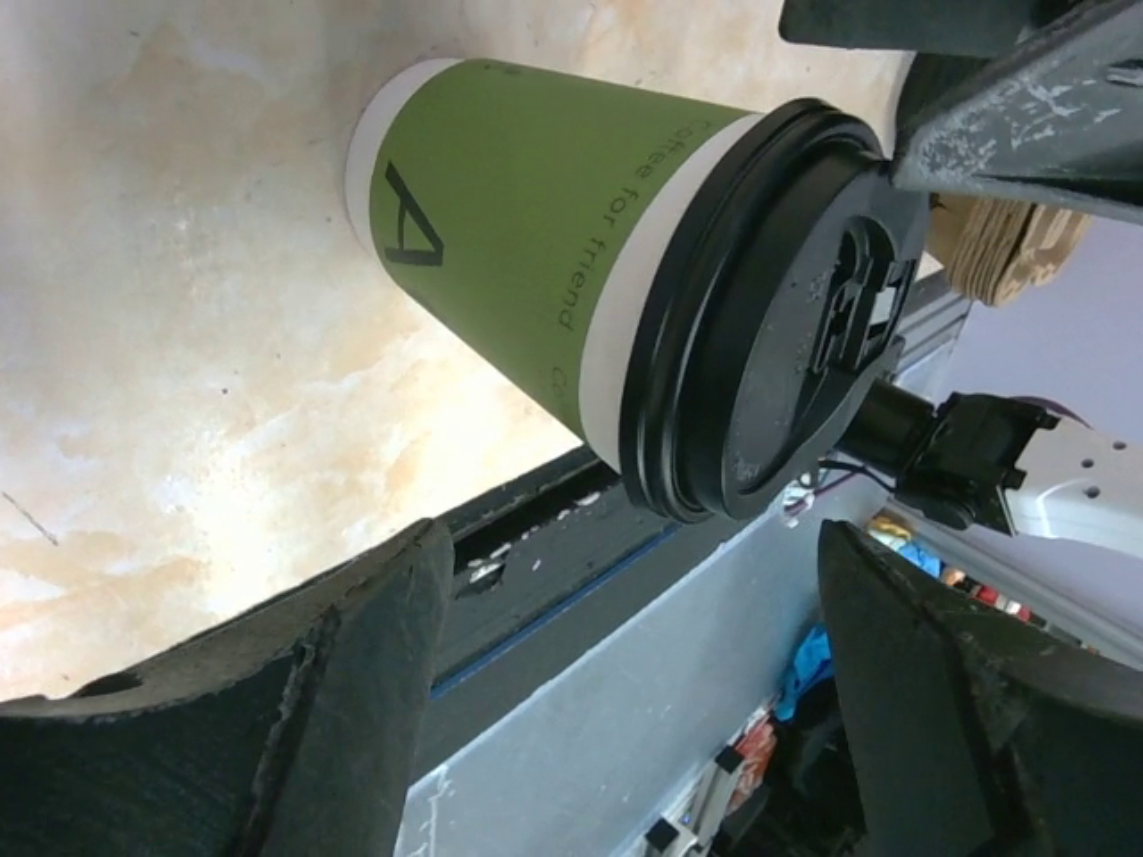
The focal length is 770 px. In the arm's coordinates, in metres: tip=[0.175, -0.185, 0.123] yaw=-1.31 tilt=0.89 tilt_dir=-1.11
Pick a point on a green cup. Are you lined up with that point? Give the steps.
Green cup: pixel (604, 222)
Where the gripper would land if lowered straight down: (306, 324)
Error right in the image ≈ 0.017 m
Error up in the image ≈ 0.051 m
Image right, in the arm's axes = (cos(yaw), sin(yaw)) = (cos(-1.31), sin(-1.31)) = (0.258, -0.966)
Image up, in the arm's axes = (-sin(yaw), cos(yaw)) = (0.966, 0.258)
Move = error right × image right + error up × image up = 0.017 × (0.258, -0.966) + 0.051 × (0.966, 0.258) = (0.054, -0.003) m
Target = tip + move = (0.175, -0.185) + (0.054, -0.003) = (0.229, -0.188) m
Length of the move = √(0.054² + (-0.003)²) = 0.054 m
Lined up (within 0.02 m)? 0.054 ≥ 0.02, so no
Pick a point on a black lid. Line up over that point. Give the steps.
Black lid: pixel (788, 263)
Where the gripper would land if lowered straight down: (306, 324)
Error right in the image ≈ 0.026 m
Error up in the image ≈ 0.051 m
Image right, in the arm's axes = (cos(yaw), sin(yaw)) = (cos(-1.31), sin(-1.31)) = (0.258, -0.966)
Image up, in the arm's axes = (-sin(yaw), cos(yaw)) = (0.966, 0.258)
Move = error right × image right + error up × image up = 0.026 × (0.258, -0.966) + 0.051 × (0.966, 0.258) = (0.056, -0.012) m
Target = tip + move = (0.175, -0.185) + (0.056, -0.012) = (0.231, -0.197) m
Length of the move = √(0.056² + (-0.012)²) = 0.057 m
Lined up already (within 0.02 m)? 0.057 ≥ 0.02, so no
